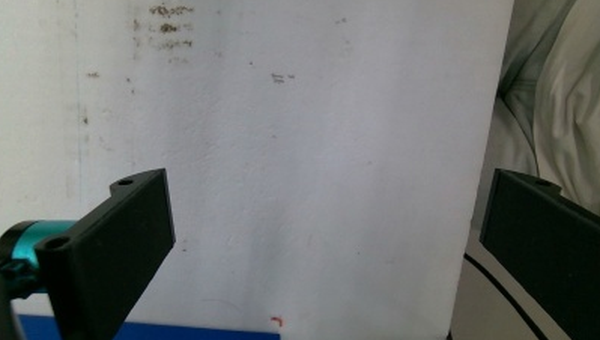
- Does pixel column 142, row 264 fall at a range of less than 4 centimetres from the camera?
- No.
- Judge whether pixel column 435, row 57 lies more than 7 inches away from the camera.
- Yes.
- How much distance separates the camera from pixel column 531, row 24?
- That's 35.8 centimetres.
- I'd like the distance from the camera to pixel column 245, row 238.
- That's 24.8 centimetres.
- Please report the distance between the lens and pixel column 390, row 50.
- It's about 23.4 centimetres away.
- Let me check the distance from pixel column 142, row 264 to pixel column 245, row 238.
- I get 17.1 centimetres.
